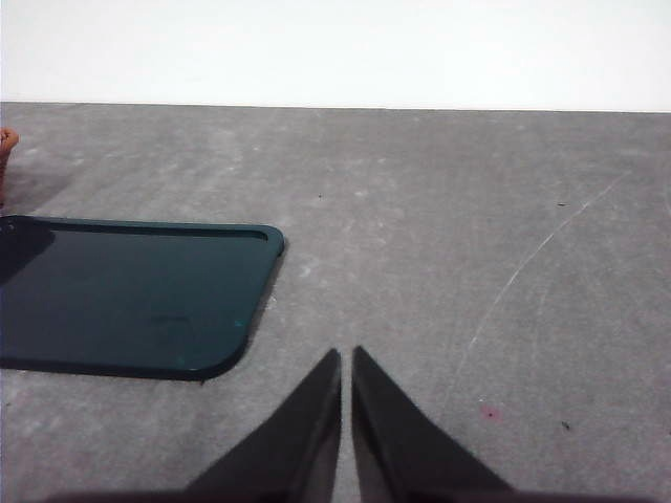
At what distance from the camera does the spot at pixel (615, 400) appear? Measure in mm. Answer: The spot at pixel (615, 400) sits about 251 millimeters away.
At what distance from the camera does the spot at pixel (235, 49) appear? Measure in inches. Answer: That's 26.1 inches.
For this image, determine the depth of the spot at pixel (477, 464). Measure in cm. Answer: Around 7.3 centimeters.
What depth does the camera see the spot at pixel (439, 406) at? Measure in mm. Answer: Roughly 250 millimeters from the viewpoint.
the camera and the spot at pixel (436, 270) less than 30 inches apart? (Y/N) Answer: Y.
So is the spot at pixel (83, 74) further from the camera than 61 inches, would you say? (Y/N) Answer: N.
